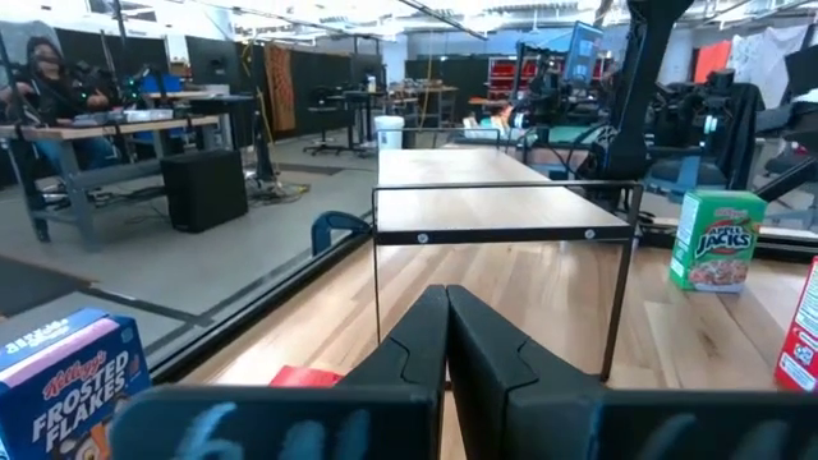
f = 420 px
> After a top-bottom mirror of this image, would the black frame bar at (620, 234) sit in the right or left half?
right
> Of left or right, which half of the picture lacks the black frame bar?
left
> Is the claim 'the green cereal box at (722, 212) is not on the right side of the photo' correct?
no
